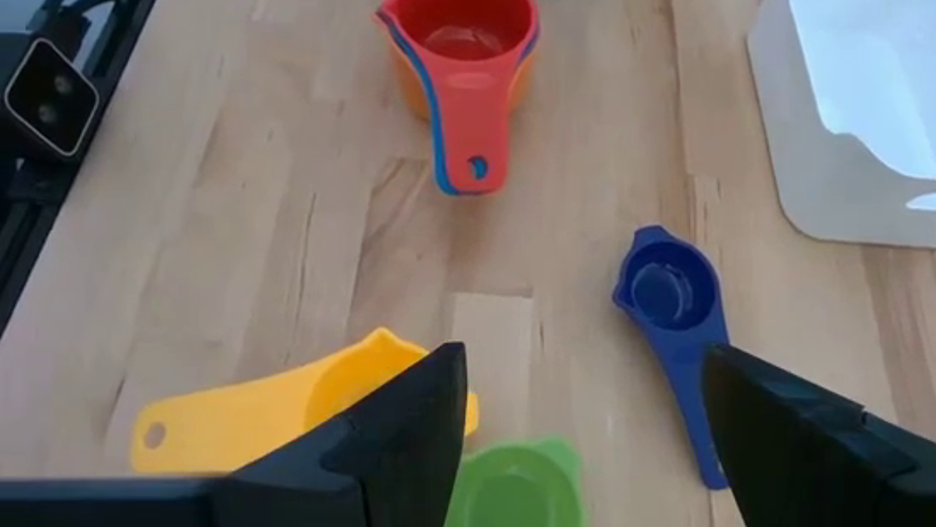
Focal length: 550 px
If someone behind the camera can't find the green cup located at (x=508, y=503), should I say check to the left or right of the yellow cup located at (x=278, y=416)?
right

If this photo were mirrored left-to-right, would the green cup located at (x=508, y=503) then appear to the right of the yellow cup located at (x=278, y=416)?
no

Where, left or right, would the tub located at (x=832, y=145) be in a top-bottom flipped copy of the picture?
right

